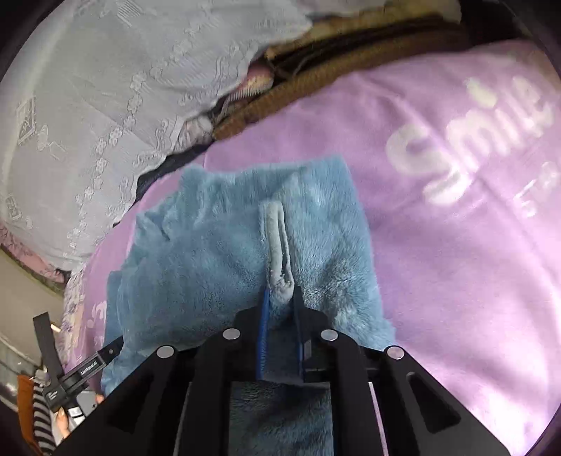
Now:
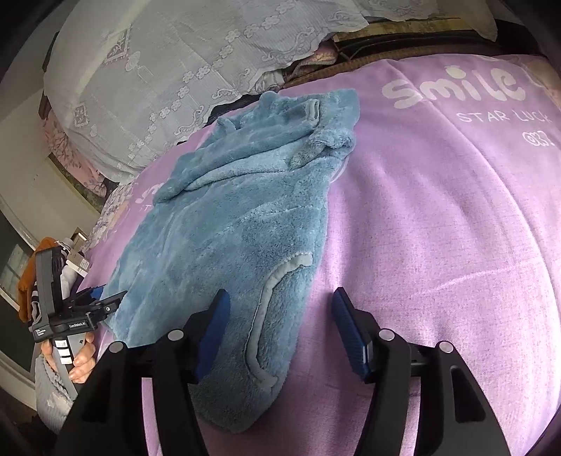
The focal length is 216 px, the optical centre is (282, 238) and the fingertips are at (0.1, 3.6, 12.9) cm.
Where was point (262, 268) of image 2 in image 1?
out of view
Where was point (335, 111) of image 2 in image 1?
[325, 236]
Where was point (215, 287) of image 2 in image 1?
out of view
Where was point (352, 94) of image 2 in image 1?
[341, 174]
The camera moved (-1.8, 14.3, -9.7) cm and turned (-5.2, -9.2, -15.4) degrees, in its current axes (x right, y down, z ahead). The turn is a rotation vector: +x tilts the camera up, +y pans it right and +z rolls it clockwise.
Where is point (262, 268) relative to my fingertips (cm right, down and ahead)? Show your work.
Match in image 1: out of view, so can't triangulate
Depth by eye ≈ 13.2 cm
Right of the camera = (x - centre x) × depth / focal length = (262 - 282) × 13.2 / 216 = -1.2 cm
Down from the camera = (y - centre y) × depth / focal length = (268 - 238) × 13.2 / 216 = 1.8 cm
From the fingertips = (right, down, depth) - fingertips = (-1.2, 1.8, 13.2) - (0.1, 3.6, 12.9) = (-1.3, -1.8, 0.3) cm
Between the fingers? maybe
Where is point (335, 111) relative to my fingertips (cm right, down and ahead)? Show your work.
Match in image 1: (325, 236)
Lens distortion: too large to triangulate
Depth by eye ≈ 21.9 cm
Right of the camera ≈ 6.3 cm
Down from the camera ≈ -15.1 cm
From the fingertips = (right, down, depth) - fingertips = (6.3, -15.1, 21.9) - (0.1, 3.6, 12.9) = (6.2, -18.7, 9.0) cm
Between the fingers? no
